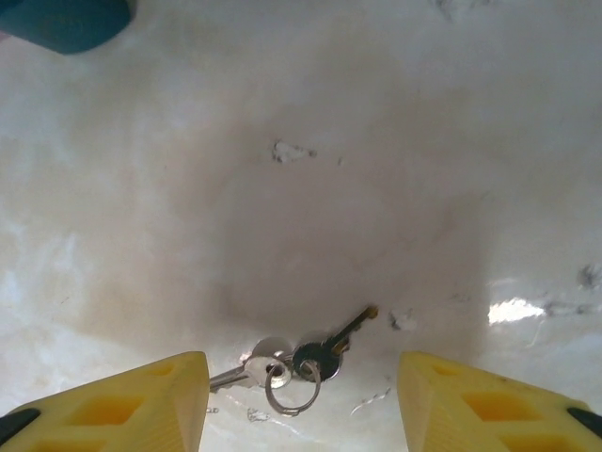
The Euclidean distance from the gripper fingertips to the key near column 318, row 354 is 13 millimetres.
Looking down the gripper's axis, the fingertips are behind the padlock near column 61, row 21 by 33 millimetres.
Centering the tool tip on the padlock near column 61, row 21 calls for a sideways translation of 58 millimetres left.
